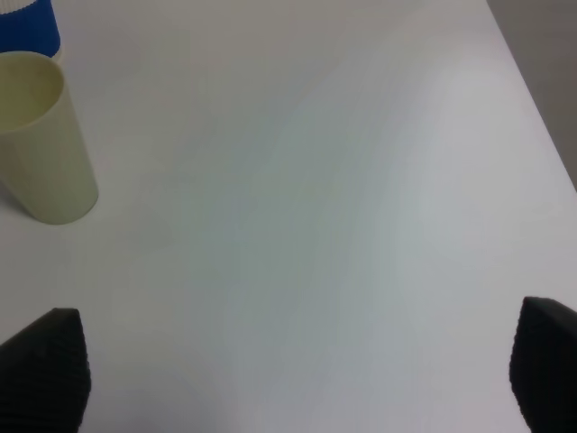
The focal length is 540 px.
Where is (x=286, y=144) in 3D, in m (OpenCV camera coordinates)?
(0.000, -0.063, 0.455)

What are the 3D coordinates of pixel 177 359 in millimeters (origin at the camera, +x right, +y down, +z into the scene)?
(-68, 86, 338)

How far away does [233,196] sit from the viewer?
0.419m

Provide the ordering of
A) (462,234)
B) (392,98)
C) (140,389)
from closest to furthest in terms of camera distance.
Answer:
(140,389), (462,234), (392,98)

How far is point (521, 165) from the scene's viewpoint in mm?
448

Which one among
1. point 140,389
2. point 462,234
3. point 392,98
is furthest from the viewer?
point 392,98

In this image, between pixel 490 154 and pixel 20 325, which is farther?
pixel 490 154

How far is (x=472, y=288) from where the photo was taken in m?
0.375

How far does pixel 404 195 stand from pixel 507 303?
0.110 meters

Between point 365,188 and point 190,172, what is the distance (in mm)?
140

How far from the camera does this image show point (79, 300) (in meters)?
0.361

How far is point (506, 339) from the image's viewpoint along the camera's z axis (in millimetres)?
353

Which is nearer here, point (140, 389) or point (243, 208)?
point (140, 389)

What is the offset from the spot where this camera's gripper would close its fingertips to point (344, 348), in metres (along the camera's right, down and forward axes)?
(0.032, 0.051, 0.225)

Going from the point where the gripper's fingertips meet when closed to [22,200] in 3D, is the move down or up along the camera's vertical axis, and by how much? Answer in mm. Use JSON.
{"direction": "up", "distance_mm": 44}

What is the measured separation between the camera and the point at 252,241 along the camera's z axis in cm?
39.4

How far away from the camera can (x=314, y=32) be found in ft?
1.816

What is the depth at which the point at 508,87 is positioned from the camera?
0.509m

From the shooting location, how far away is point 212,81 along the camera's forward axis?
1.645 feet

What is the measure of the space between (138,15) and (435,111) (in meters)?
0.314

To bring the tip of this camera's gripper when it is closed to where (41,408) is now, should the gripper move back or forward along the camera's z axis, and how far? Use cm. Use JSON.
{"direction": "back", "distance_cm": 2.3}

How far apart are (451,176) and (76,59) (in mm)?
355

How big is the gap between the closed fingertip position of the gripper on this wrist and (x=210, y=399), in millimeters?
223

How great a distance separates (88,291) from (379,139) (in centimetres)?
26.0

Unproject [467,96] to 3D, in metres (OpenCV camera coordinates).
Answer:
(0.165, -0.112, 0.499)

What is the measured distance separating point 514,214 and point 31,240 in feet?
1.170

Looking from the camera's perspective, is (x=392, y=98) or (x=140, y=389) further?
(x=392, y=98)
